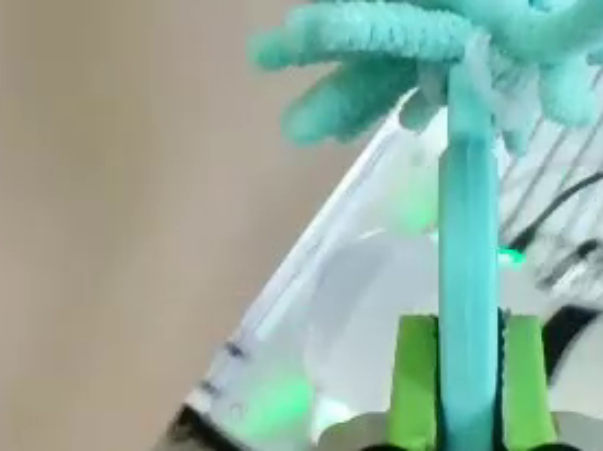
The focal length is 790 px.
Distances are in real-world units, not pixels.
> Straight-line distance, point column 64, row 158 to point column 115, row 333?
distance from point column 64, row 158 to point column 115, row 333 is roughly 7.6 centimeters
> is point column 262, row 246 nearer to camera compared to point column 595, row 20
no
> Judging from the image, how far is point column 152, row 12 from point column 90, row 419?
The direct distance between point column 152, row 12 and point column 90, row 419 works out to 17.4 centimeters.
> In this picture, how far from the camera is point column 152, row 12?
The depth of point column 152, row 12 is 32.7 centimeters.
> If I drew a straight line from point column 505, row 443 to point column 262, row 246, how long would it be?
distance from point column 505, row 443 to point column 262, row 246 is roughly 25.8 centimeters
